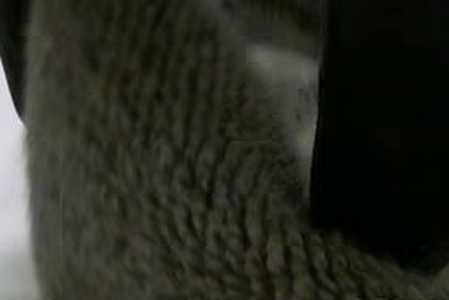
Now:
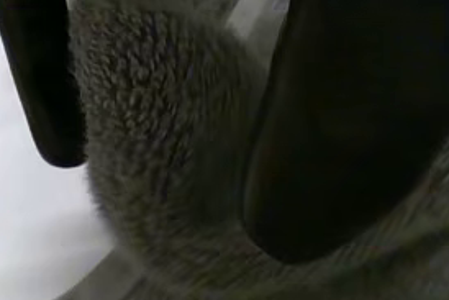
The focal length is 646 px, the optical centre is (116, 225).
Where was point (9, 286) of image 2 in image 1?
out of view
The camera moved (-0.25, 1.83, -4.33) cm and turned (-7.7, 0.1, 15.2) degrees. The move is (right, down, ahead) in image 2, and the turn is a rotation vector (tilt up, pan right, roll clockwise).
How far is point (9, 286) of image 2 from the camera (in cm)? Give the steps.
Same point in image 1: out of view, so can't triangulate
Estimated depth ≈ 33.3 cm
